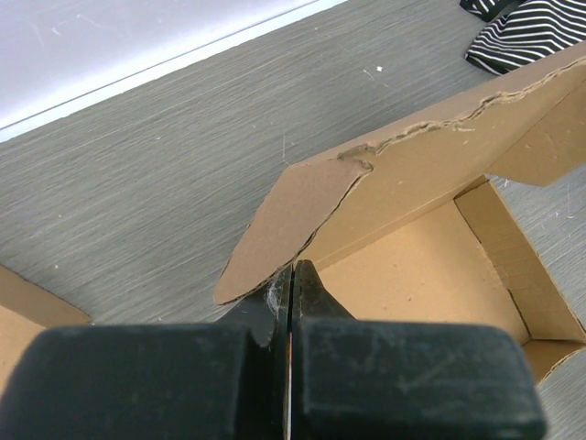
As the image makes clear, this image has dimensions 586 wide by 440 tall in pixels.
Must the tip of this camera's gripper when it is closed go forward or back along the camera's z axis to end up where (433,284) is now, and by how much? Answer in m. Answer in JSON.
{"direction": "forward", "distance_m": 0.228}

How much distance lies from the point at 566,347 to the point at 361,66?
0.380 metres

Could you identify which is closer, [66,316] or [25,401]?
[25,401]

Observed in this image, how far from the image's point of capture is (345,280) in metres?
0.365

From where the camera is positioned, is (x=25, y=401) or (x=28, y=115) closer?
(x=25, y=401)

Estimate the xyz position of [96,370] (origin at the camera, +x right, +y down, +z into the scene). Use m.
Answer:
(-0.018, 0.013, 0.032)

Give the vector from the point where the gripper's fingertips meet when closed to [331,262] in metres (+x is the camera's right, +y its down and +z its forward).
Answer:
(0.041, 0.024, 0.208)

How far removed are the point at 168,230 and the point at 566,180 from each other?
0.483 metres

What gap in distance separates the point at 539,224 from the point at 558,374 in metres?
0.170

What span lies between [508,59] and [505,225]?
0.760ft

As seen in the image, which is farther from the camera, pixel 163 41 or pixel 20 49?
pixel 163 41

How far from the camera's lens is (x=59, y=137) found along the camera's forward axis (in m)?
0.398

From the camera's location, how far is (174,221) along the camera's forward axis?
15.37 inches

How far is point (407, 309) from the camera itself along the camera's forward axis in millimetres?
369

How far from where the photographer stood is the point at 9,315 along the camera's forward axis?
11.80 inches

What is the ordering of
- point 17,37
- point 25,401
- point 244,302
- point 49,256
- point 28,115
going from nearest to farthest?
point 25,401 → point 244,302 → point 17,37 → point 49,256 → point 28,115

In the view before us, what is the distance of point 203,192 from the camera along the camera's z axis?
400mm

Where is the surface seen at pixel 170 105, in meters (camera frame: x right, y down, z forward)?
(-0.144, -0.135, 0.418)

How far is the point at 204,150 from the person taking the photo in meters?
0.410

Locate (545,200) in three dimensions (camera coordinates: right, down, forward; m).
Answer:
(0.309, -0.026, 0.435)

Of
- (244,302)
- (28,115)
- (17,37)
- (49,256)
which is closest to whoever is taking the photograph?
(244,302)

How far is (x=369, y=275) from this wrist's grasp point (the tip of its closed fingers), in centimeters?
23.8

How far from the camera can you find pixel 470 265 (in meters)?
0.387

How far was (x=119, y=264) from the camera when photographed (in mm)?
376

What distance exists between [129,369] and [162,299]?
0.367 m

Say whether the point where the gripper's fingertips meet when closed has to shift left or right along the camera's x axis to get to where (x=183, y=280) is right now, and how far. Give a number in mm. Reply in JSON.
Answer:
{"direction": "left", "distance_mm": 114}

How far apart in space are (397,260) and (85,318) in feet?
1.056
